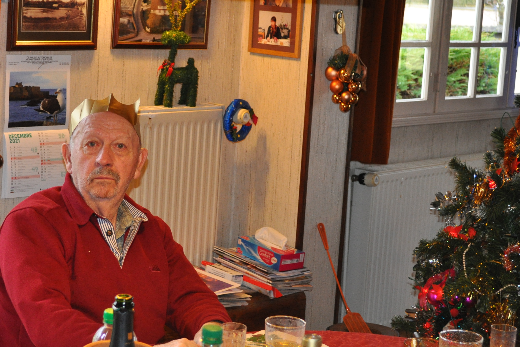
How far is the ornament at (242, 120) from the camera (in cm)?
400.3
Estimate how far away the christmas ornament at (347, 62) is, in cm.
399.8
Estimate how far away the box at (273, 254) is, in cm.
392.5
